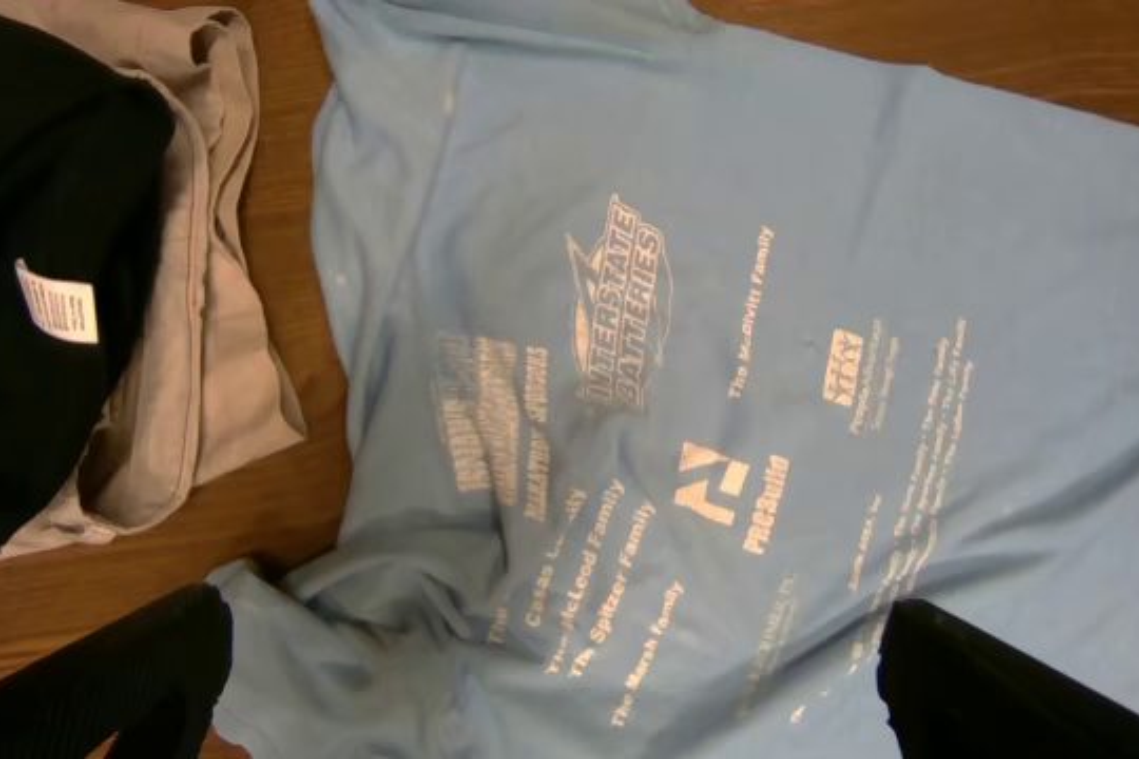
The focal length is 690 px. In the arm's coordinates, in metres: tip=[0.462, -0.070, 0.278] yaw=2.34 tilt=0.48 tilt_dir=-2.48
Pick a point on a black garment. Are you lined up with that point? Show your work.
Black garment: pixel (24, 133)
Spot straight below the gripper: (528, 450)
Offset right in the picture ≈ -0.206 m
Offset up in the picture ≈ 0.134 m
Picture right, in the arm's axes = (cos(yaw), sin(yaw)) = (cos(2.34), sin(2.34)) = (-0.696, 0.718)
Picture up, in the arm's axes = (-sin(yaw), cos(yaw)) = (-0.718, -0.696)
Move = offset right × picture right + offset up × picture up = -0.206 × (-0.696, 0.718) + 0.134 × (-0.718, -0.696) = (0.047, -0.241) m
Target = tip + move = (0.462, -0.070) + (0.047, -0.241) = (0.509, -0.311) m
Length of the move = √(0.047² + (-0.241)²) = 0.246 m
Lined up (within 0.02 m)? 0.246 ≥ 0.02, so no
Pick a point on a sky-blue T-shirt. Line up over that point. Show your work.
Sky-blue T-shirt: pixel (775, 294)
Spot straight below the gripper: (528, 450)
Offset right in the picture ≈ 0.139 m
Offset up in the picture ≈ 0.090 m
Picture right, in the arm's axes = (cos(yaw), sin(yaw)) = (cos(2.34), sin(2.34)) = (-0.696, 0.718)
Picture up, in the arm's axes = (-sin(yaw), cos(yaw)) = (-0.718, -0.696)
Move = offset right × picture right + offset up × picture up = 0.139 × (-0.696, 0.718) + 0.090 × (-0.718, -0.696) = (-0.161, 0.037) m
Target = tip + move = (0.462, -0.070) + (-0.161, 0.037) = (0.301, -0.033) m
Length of the move = √((-0.161)² + 0.037²) = 0.165 m
Lined up to begin with (within 0.02 m)? 0.165 ≥ 0.02, so no
